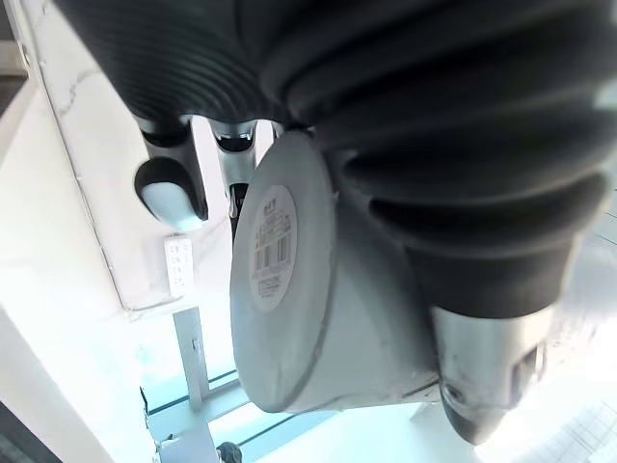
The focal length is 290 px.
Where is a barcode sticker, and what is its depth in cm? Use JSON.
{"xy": [273, 258], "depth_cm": 9.4}
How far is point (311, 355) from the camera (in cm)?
7.4
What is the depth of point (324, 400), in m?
0.077
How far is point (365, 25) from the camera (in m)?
0.048
